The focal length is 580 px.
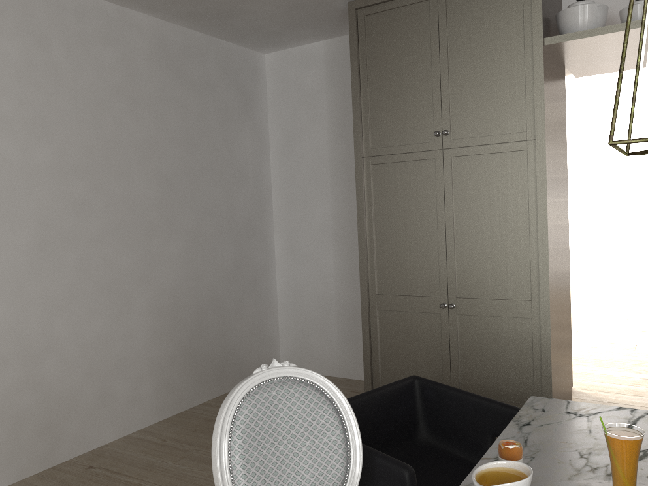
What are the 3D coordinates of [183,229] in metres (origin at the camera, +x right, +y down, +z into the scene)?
(-0.87, -0.08, 3.58)

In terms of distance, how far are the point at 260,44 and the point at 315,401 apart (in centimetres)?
322

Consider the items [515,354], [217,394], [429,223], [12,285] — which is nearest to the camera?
[12,285]

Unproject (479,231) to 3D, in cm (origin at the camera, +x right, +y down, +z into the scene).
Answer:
(81, -6, 302)

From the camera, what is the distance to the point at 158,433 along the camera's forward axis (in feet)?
10.5

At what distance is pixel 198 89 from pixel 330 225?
1268 millimetres

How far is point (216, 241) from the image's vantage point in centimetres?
383

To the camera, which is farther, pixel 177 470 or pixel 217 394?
pixel 217 394

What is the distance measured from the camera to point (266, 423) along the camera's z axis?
4.34ft

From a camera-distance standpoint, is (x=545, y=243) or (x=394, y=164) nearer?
(x=545, y=243)

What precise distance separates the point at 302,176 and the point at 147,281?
1.40 metres

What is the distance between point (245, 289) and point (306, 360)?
0.72m

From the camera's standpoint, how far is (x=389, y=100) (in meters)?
3.24

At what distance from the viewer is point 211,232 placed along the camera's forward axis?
3791 mm

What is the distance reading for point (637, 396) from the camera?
3452mm

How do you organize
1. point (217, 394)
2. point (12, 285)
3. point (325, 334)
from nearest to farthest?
point (12, 285), point (217, 394), point (325, 334)

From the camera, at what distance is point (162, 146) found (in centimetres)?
345

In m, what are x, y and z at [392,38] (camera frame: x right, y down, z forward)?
(0.38, -1.13, 3.20)

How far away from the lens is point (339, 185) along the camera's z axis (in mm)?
4034

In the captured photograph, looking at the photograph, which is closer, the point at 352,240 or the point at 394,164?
the point at 394,164

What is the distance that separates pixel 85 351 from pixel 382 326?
1617mm

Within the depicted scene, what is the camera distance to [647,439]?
1436 mm

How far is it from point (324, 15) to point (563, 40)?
4.68ft
